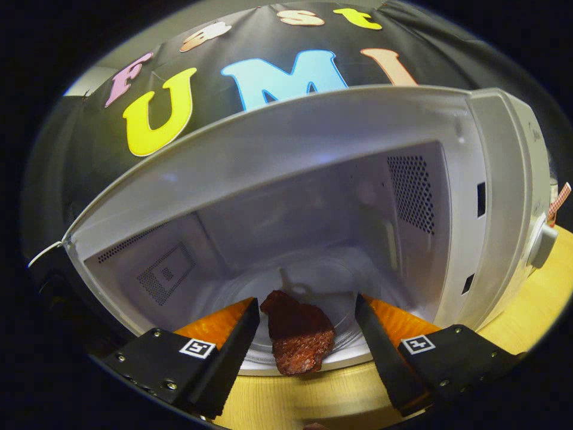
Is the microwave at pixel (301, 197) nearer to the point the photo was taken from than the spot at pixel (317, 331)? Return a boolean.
false
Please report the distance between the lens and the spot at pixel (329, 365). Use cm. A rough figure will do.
11
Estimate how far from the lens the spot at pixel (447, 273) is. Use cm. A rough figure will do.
8
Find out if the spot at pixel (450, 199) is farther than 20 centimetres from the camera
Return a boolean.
false
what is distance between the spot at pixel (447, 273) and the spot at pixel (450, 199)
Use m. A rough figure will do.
0.05
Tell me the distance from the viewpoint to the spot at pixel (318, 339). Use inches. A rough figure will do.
5
